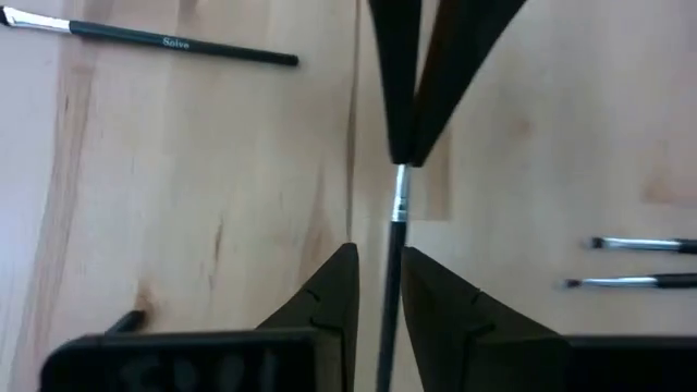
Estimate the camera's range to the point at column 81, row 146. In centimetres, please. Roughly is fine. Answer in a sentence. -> The point at column 81, row 146 lies at roughly 15 centimetres from the camera.
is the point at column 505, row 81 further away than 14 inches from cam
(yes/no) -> no
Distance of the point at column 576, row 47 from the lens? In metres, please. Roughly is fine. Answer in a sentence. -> The distance between the lens and the point at column 576, row 47 is 0.17 metres.
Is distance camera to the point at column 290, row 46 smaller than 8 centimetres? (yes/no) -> no
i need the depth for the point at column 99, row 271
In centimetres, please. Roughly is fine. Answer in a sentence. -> The camera sees the point at column 99, row 271 at a depth of 15 centimetres.
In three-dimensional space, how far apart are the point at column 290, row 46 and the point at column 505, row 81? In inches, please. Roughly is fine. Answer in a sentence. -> The distance separating the point at column 290, row 46 and the point at column 505, row 81 is roughly 4 inches.
